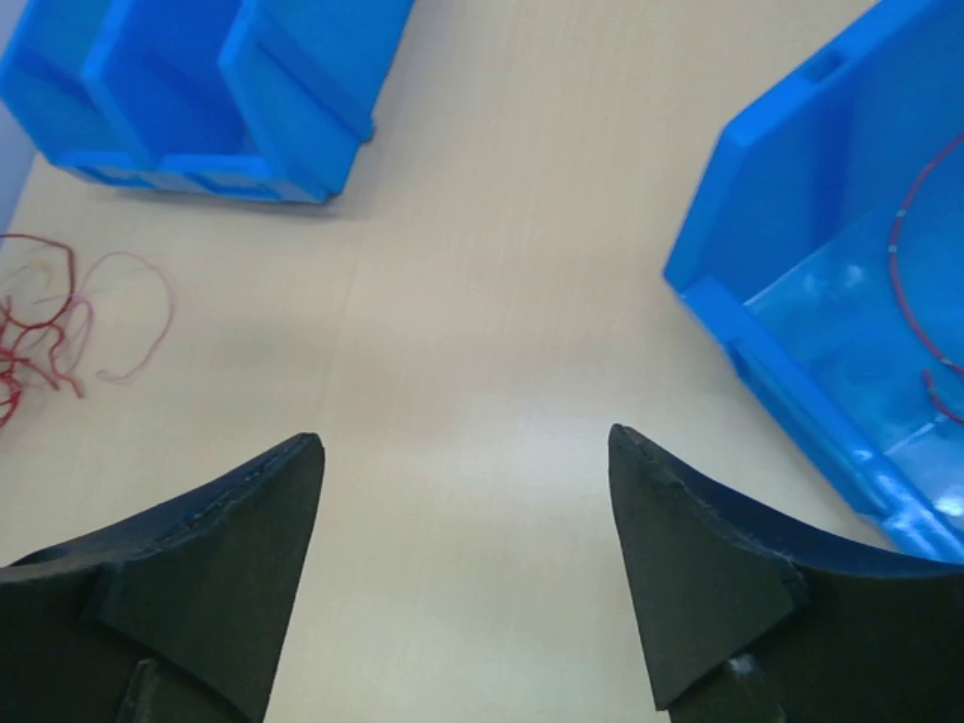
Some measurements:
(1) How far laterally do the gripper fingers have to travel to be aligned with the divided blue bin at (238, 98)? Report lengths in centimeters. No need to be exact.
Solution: Left by 13 centimeters
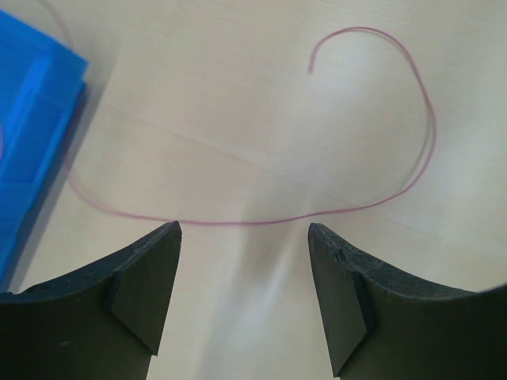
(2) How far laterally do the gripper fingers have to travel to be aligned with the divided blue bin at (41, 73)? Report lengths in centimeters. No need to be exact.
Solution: Left by 15 centimeters
